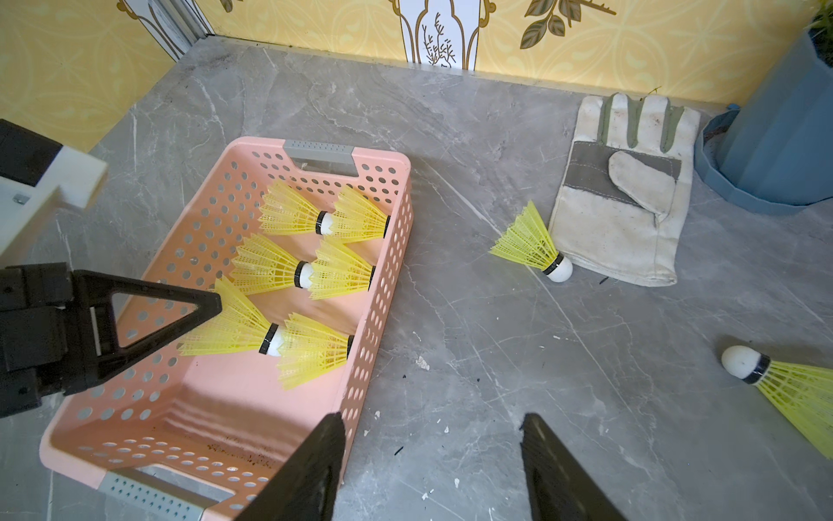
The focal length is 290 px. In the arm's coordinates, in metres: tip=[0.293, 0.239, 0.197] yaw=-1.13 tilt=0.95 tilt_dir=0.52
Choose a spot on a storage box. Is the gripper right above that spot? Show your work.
Storage box: pixel (225, 405)
Where the gripper would land: (449, 429)
Offset right in the picture ≈ -0.221 m
Offset up in the picture ≈ 0.016 m
Picture right, in the arm's axes = (cos(yaw), sin(yaw)) = (cos(-1.13), sin(-1.13)) = (0.427, -0.904)
Picture up, in the arm's axes = (-sin(yaw), cos(yaw)) = (0.904, 0.427)
Move = offset right × picture right + offset up × picture up = -0.221 × (0.427, -0.904) + 0.016 × (0.904, 0.427) = (-0.080, 0.207) m
New position = tip + move = (0.293, 0.239) + (-0.080, 0.207) = (0.213, 0.446) m
Length of the move = √((-0.080)² + 0.207²) = 0.222 m
Lined up (within 0.02 m)? 0.222 ≥ 0.02, so no
